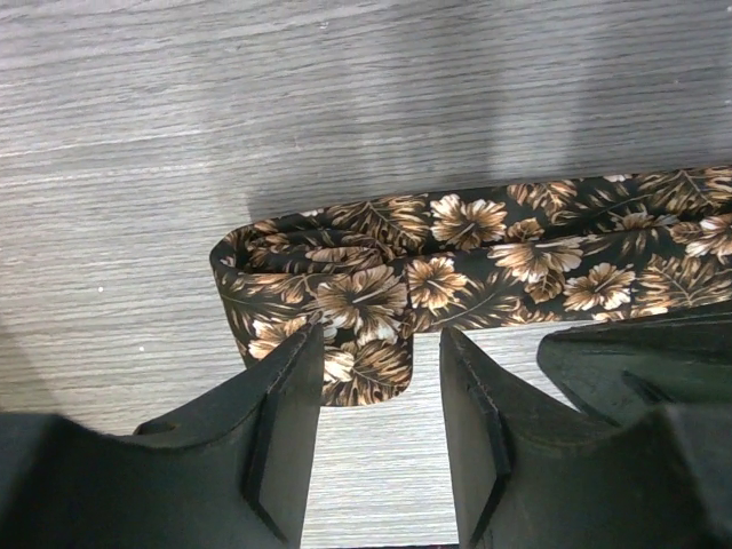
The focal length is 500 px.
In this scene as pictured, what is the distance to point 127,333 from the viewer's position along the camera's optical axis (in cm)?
20.2

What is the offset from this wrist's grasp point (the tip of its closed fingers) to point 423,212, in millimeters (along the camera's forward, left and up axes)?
(13, -15, 39)

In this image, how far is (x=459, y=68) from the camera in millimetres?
143

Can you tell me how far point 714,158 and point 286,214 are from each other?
140mm

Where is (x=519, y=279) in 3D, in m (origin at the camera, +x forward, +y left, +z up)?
(0.166, -0.053, -0.002)

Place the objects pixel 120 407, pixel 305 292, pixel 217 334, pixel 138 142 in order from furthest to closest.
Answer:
pixel 120 407
pixel 217 334
pixel 138 142
pixel 305 292

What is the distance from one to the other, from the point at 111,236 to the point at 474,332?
138mm

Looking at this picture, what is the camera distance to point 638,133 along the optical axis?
14.8 centimetres

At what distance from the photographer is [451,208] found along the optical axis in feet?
0.527

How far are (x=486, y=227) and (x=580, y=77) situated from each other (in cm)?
5.2

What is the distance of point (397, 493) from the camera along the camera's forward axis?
0.805 feet

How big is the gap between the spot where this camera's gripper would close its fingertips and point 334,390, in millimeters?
23

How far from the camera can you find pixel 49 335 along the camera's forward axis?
0.672 feet

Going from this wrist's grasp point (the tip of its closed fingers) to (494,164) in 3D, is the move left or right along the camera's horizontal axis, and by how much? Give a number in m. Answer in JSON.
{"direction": "right", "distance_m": 0.037}

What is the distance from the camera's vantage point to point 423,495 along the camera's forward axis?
0.806ft

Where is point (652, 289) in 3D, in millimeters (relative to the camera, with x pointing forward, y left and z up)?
(167, -100, -5)

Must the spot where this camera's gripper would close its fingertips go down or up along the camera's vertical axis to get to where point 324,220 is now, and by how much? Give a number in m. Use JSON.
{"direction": "up", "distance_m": 0.037}

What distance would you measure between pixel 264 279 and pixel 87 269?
0.287 ft

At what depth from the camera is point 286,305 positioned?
0.143 meters

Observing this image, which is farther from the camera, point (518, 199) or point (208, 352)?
point (208, 352)

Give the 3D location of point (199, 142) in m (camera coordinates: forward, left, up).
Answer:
(0.159, 0.053, 0.042)

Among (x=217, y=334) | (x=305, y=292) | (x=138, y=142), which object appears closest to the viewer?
(x=305, y=292)

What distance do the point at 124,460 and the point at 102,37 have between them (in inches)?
5.65

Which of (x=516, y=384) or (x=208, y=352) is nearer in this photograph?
(x=516, y=384)

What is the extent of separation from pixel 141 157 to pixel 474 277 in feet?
0.383

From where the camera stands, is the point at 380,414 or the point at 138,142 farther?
the point at 380,414

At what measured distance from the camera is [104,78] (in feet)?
0.495
